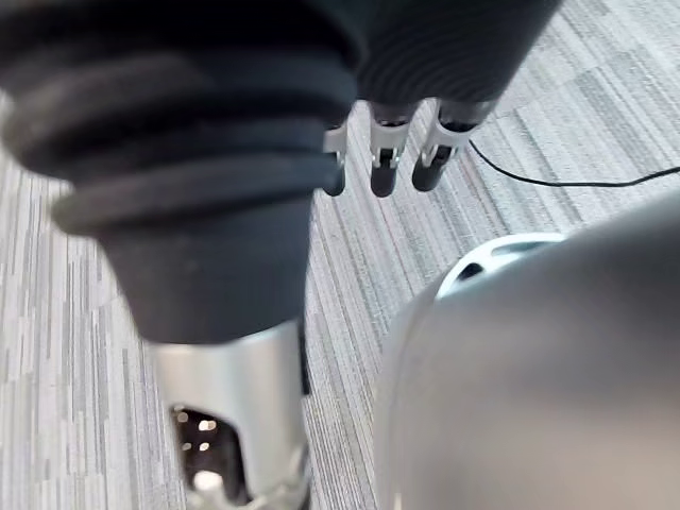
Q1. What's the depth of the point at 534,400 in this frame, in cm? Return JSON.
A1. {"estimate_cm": 7.1}

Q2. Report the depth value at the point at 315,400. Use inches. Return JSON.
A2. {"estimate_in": 25.1}

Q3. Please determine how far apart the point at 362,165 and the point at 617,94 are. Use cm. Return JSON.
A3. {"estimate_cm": 45.7}

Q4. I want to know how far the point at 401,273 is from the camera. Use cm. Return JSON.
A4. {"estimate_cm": 61.9}

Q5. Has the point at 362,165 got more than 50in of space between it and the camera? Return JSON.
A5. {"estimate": false}

